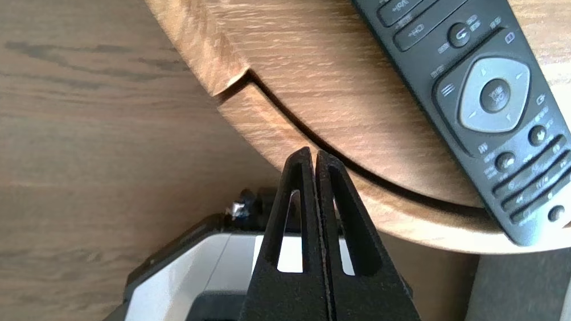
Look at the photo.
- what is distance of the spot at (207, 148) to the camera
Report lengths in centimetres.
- 78.4 centimeters
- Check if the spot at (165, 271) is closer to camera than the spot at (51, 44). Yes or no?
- yes
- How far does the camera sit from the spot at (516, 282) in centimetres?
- 67.1 centimeters
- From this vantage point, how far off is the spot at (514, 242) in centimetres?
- 17.7 centimeters
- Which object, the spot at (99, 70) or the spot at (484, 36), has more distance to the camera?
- the spot at (99, 70)
